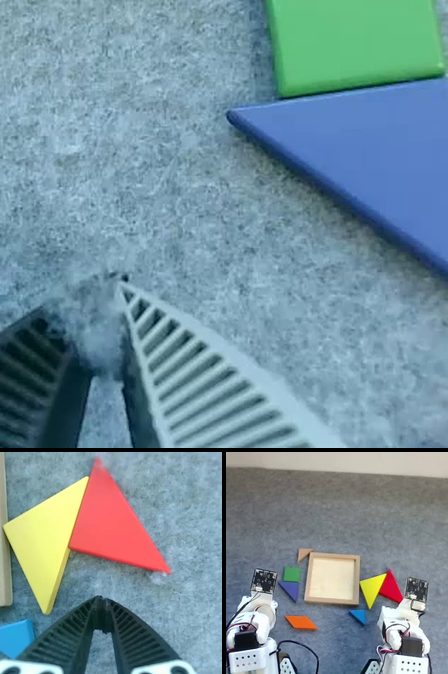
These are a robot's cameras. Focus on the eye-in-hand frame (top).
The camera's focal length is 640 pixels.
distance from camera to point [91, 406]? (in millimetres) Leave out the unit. 145
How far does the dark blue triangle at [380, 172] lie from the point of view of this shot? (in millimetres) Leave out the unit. 138
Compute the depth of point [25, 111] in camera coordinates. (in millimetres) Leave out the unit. 160
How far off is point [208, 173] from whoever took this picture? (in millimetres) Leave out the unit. 152
